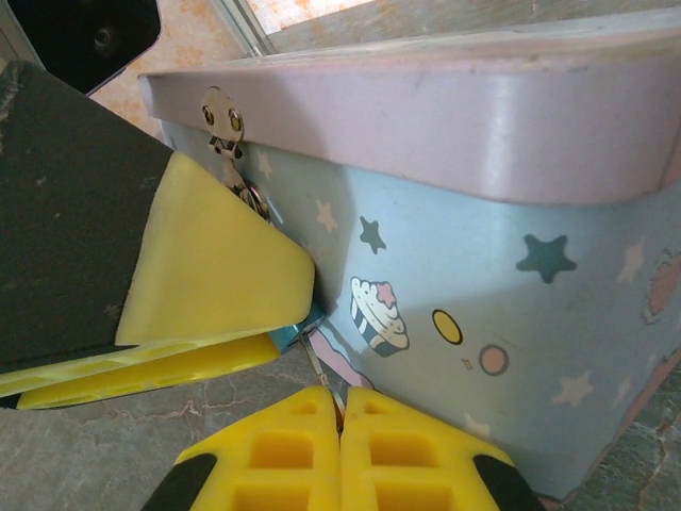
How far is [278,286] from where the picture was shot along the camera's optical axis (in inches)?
3.34

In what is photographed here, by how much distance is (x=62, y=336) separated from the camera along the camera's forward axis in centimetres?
6.0

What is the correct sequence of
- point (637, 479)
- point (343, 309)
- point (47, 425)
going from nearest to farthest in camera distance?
point (343, 309), point (637, 479), point (47, 425)

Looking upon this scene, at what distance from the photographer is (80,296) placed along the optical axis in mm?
63

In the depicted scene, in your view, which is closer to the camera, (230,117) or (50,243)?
(50,243)

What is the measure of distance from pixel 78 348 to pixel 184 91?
0.076m

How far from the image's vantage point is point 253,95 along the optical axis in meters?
0.080

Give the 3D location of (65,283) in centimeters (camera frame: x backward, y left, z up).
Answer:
(-6.3, 4.3, -0.5)

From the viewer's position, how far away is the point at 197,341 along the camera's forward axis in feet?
0.236

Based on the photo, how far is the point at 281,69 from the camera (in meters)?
0.071

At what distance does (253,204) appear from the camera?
4.07 inches

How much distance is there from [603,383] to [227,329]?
62 millimetres

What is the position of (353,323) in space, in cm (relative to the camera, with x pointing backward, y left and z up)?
(-8.7, -0.2, -1.5)

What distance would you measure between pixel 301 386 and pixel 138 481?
9.0cm

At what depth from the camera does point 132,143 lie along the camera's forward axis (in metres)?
0.075

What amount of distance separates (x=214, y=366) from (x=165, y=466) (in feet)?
0.396

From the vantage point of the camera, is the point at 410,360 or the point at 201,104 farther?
the point at 201,104
